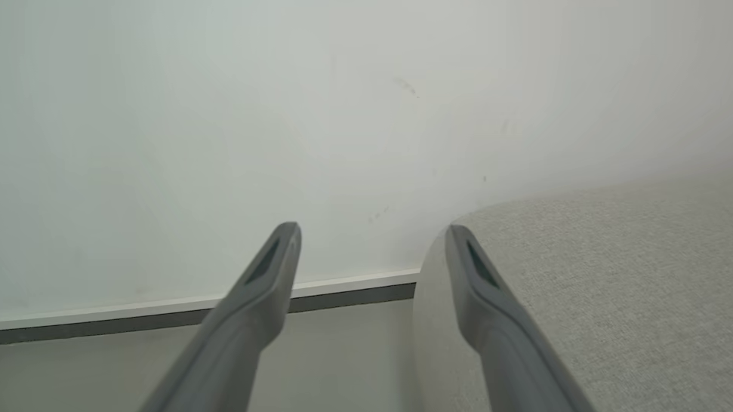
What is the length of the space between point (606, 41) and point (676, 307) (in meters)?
0.47

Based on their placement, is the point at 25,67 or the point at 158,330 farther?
the point at 158,330

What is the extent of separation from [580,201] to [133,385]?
77.1 cm

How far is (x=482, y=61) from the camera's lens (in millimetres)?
553

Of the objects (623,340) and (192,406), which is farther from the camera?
(623,340)

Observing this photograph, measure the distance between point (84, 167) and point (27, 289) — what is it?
1.067 ft

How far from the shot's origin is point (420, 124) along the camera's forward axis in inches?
23.49

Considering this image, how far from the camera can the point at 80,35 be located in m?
0.52

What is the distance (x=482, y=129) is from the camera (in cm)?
60.4

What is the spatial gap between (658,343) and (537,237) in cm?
13.2

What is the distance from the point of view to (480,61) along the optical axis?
0.55 m

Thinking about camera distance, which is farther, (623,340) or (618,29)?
(618,29)

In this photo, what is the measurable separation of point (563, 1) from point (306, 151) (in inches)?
17.30

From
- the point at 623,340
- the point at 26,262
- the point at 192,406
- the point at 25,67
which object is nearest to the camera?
the point at 192,406

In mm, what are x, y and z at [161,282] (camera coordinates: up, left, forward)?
(-149, 397, 724)

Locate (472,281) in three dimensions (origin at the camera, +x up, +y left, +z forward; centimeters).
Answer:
(-1.8, -2.6, 8.9)

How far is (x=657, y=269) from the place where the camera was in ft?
0.85

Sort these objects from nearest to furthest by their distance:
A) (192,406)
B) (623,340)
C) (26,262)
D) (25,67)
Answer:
(192,406) < (623,340) < (25,67) < (26,262)

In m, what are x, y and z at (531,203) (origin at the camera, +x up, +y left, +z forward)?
(0.003, -0.174, 0.388)

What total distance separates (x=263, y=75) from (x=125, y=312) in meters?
0.55

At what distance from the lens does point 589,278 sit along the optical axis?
0.27m

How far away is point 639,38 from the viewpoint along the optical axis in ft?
1.77

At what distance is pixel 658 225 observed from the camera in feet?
0.98
